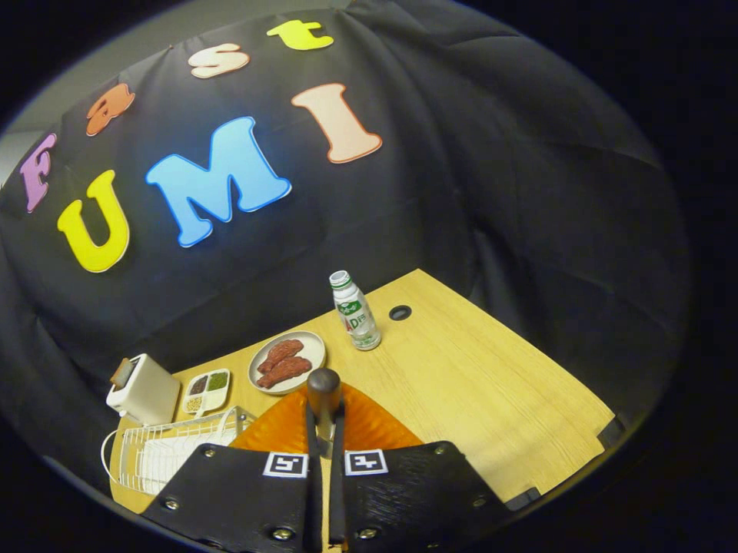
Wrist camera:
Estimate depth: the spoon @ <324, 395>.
0.095 metres
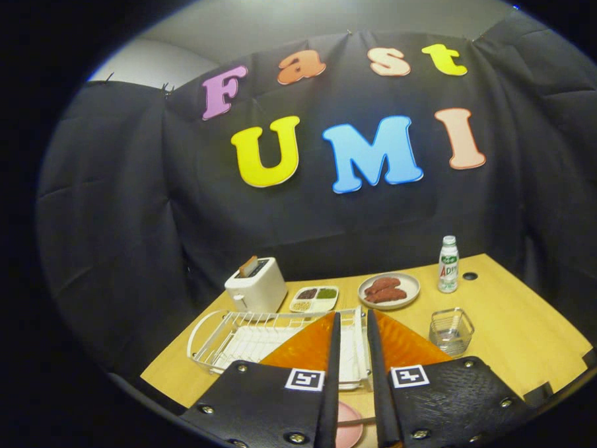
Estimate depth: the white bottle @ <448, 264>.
0.468 metres
